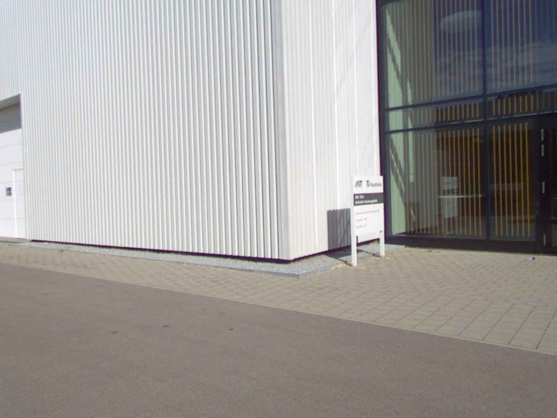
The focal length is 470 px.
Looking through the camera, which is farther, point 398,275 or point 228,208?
point 228,208

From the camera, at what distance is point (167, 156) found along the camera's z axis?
9463mm

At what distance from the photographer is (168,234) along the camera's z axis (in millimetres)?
9572

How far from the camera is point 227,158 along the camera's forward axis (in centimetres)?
853

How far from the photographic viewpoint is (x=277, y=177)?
7.95 meters

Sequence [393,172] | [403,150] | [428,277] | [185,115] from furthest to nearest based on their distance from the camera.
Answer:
[403,150], [393,172], [185,115], [428,277]

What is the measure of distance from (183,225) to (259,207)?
1.94m

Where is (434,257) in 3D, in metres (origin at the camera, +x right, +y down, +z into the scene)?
(2.84, 0.85, 9.06)

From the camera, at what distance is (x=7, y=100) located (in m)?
13.6

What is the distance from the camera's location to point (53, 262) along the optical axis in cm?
945

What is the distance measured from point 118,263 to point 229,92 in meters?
3.92

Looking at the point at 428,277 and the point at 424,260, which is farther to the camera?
the point at 424,260

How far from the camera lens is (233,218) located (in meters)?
8.56

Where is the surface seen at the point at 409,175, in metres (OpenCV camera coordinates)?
(2.83, -0.71, 10.63)

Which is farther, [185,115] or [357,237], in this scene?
[357,237]

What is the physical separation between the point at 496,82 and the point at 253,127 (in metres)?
4.96

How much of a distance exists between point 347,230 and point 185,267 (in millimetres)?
3286

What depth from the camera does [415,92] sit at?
42.2ft

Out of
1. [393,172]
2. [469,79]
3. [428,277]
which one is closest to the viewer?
[428,277]

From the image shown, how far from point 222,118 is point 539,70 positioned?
5906mm

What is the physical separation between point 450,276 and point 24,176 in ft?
43.0

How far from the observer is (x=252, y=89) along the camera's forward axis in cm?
816

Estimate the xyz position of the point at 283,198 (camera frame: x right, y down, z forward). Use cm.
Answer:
(6, -17, 789)
